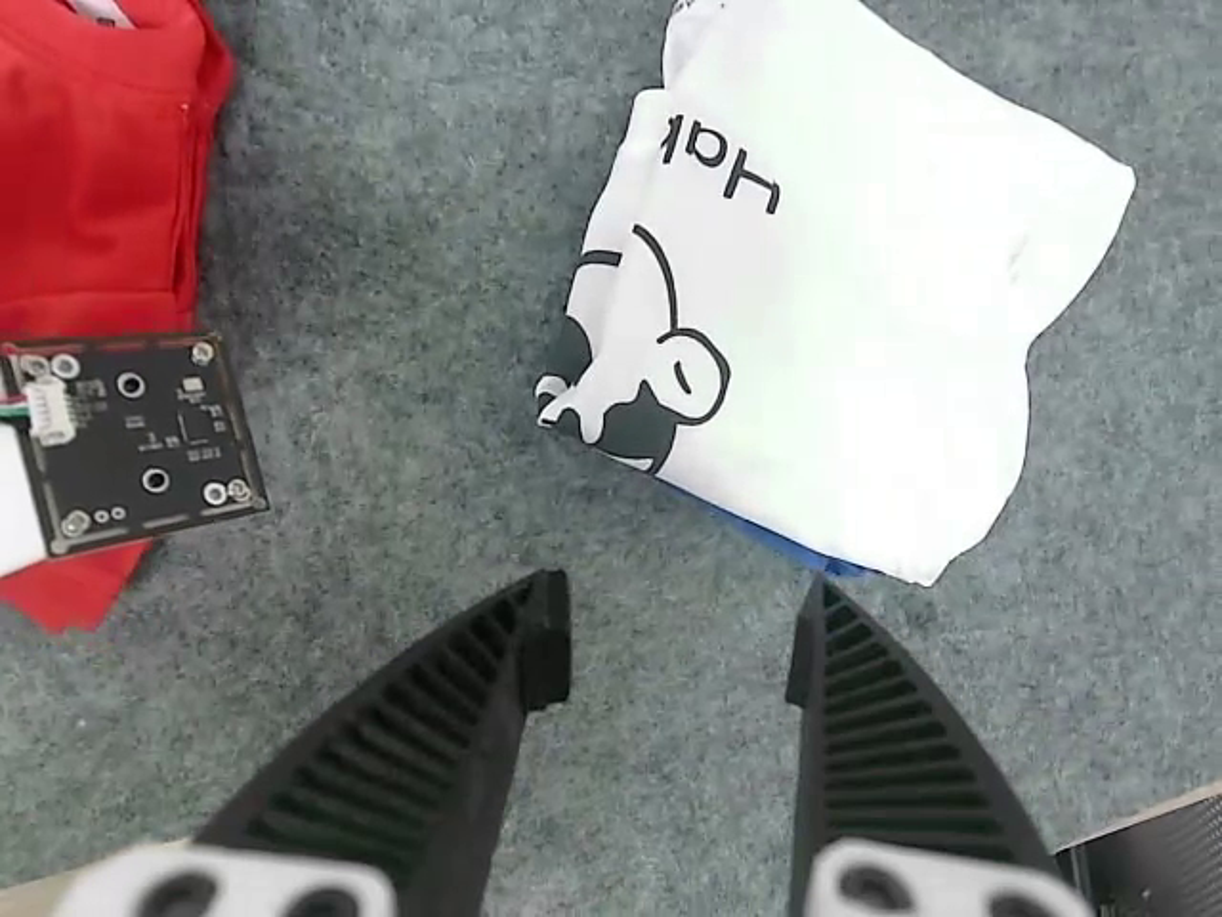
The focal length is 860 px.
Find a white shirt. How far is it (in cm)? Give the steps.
Pixel: (841, 325)
Endpoints: (734, 521), (923, 47)
Apparent size = sqrt((923 - 734)^2 + (521 - 47)^2) = 510 px
Physical size ≈ 15.6 cm
Depth = focal length * physical size / apparent size = 860 * 15.6 / 510 = 26.3 cm
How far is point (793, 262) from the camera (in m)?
0.255
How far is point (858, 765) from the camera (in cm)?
9.2
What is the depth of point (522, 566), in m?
0.282
